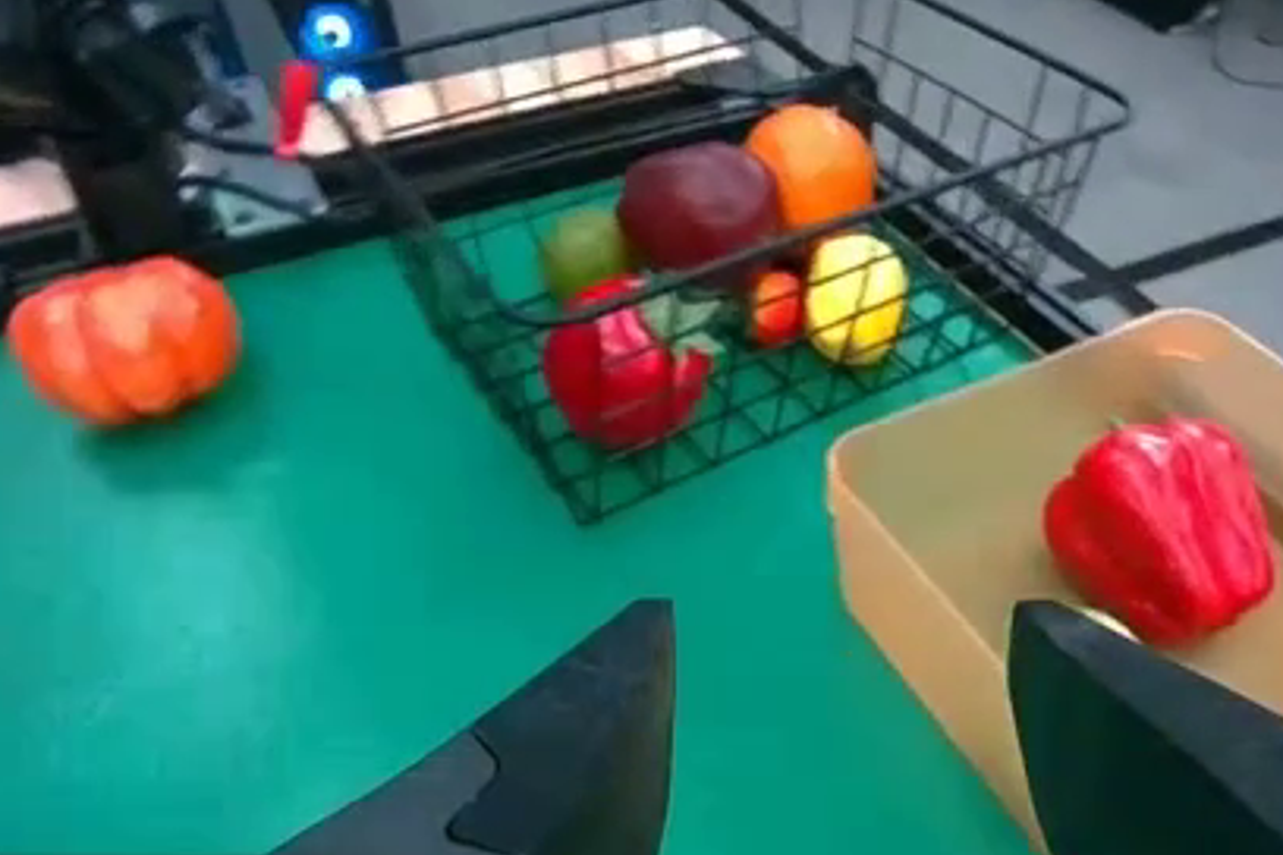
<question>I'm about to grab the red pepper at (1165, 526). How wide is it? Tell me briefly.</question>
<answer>Something like 0.071m.</answer>
